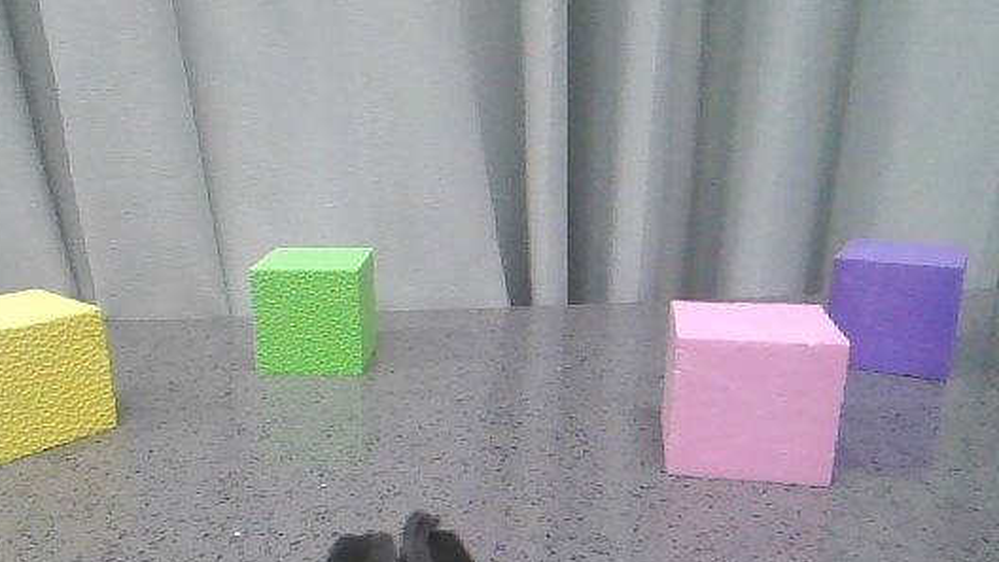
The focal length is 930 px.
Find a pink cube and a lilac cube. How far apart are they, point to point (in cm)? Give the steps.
Pink cube: pixel (757, 371), depth ≈ 36.1 cm
Lilac cube: pixel (895, 288), depth ≈ 48.2 cm
Difference in the image plane ≈ 12.6 cm
Depth difference = 48.2 - 36.1 = 12.1 cm
Straight-line distance = √(difference in the image plane² + depth difference²) = √(12.6² + 12.1²) = 17.5 cm
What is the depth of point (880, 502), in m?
0.356
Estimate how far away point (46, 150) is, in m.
0.613
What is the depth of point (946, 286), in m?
0.470
